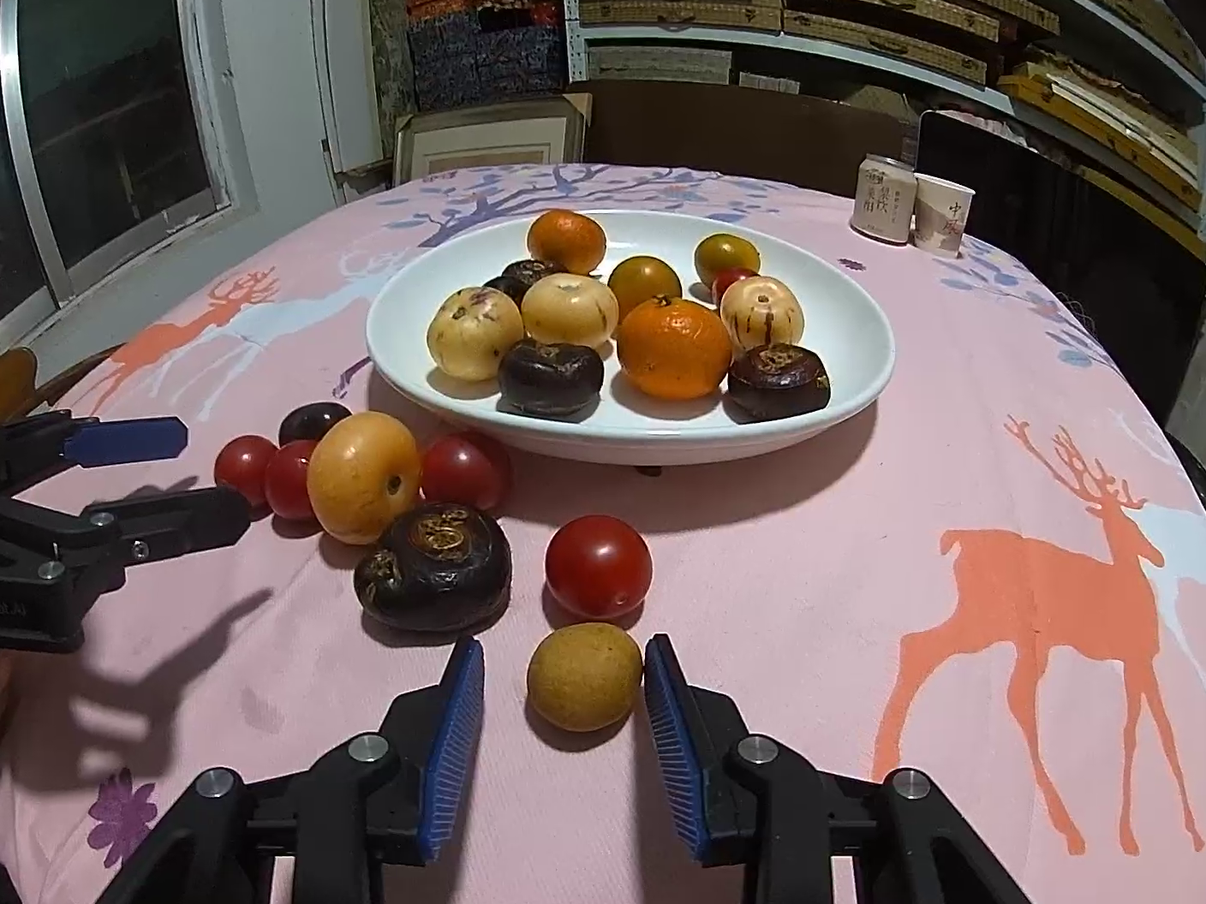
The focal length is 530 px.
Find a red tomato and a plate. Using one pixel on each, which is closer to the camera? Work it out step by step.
Red tomato: pixel (599, 567), depth ~ 13.9 cm
Plate: pixel (854, 360), depth ~ 21.0 cm
Depths: 13.9 < 21.0
Closer to the camera: red tomato
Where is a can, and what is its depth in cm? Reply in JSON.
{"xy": [884, 196], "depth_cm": 38.8}
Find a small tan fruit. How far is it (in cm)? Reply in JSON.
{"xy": [585, 676], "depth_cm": 11.7}
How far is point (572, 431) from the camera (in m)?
0.15
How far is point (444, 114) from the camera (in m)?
1.26
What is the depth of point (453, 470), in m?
0.17
